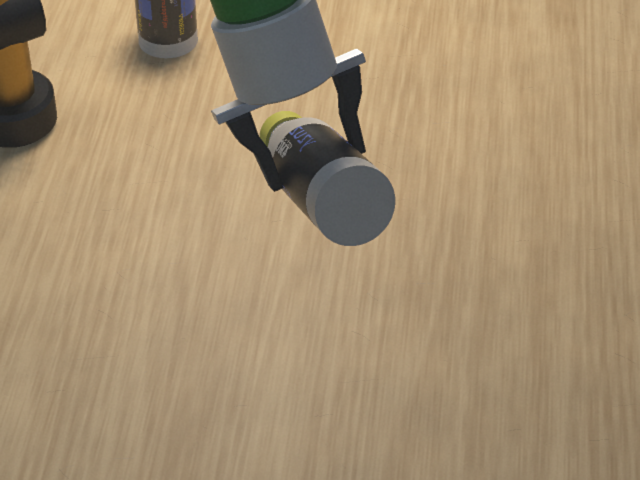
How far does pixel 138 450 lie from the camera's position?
1165mm

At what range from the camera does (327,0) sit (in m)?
1.558

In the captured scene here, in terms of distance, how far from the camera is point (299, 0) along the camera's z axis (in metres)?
0.867

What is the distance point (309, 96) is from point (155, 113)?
136 millimetres

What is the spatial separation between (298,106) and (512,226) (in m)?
0.232

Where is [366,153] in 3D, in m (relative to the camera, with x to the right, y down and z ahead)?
(0.039, -0.073, 1.398)

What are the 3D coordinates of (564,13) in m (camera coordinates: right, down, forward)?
(0.228, -0.211, 1.543)

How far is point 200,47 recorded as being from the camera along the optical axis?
1.505m

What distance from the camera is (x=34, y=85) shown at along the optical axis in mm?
1408

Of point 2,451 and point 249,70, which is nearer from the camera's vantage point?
point 249,70

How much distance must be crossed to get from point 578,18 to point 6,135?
21.20 inches

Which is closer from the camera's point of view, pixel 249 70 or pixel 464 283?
pixel 249 70

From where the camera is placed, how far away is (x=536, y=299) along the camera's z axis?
1.273m

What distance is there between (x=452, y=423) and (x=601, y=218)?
0.254 m

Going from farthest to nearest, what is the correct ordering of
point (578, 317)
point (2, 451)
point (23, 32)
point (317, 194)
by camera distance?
point (23, 32)
point (578, 317)
point (2, 451)
point (317, 194)

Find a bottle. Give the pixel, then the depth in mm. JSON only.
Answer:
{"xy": [329, 179], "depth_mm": 854}

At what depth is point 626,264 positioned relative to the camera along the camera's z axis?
1300 millimetres

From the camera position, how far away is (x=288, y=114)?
966 millimetres
